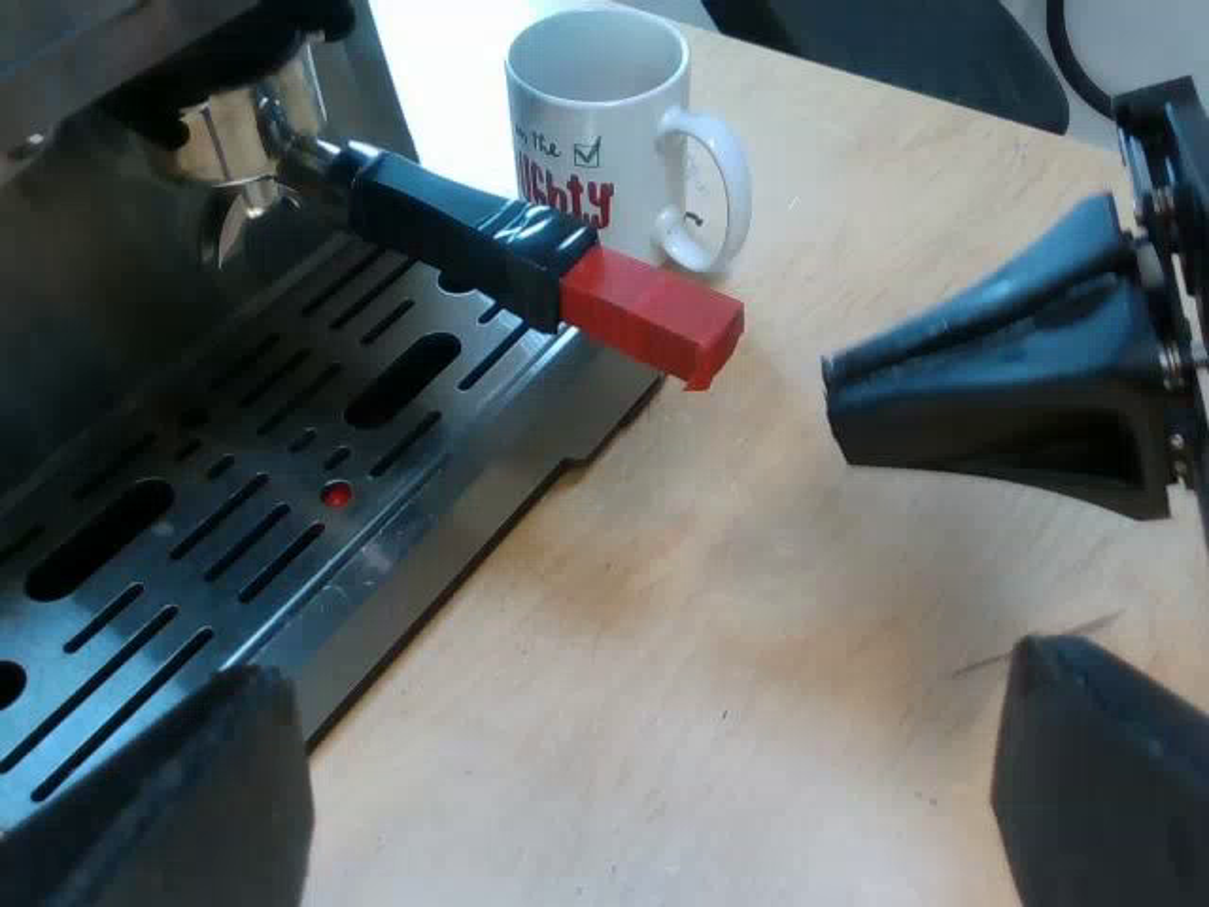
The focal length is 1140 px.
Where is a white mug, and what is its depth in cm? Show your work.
Pixel: (597, 76)
Edges: (517, 154), (731, 131)
Size in the image = sqrt((731 - 517)**2 + (154 - 131)**2) = 215 px
True size ~ 9.6 cm
Depth = focal length * true size / size in the image = 1140 * 9.6 / 215 = 50.9 cm
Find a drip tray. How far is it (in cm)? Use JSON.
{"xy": [295, 499], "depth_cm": 38.8}
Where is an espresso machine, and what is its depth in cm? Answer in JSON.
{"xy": [278, 420], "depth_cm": 41.2}
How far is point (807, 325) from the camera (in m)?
0.523
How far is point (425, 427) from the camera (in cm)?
40.8
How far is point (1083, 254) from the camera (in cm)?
24.9
